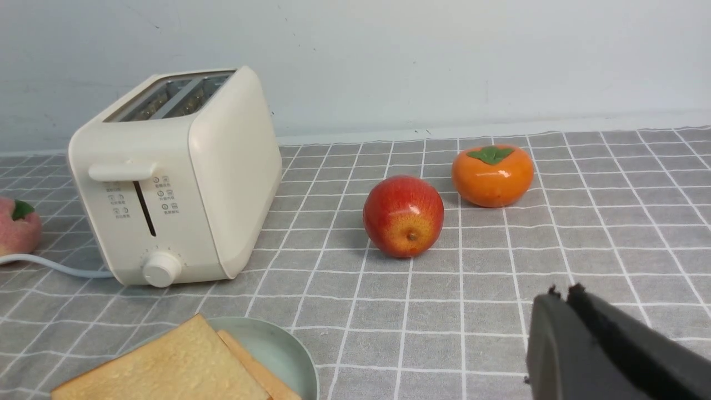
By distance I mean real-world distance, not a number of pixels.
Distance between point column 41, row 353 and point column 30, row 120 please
591 millimeters
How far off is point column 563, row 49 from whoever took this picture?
693 millimeters
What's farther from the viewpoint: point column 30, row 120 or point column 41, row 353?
point column 30, row 120
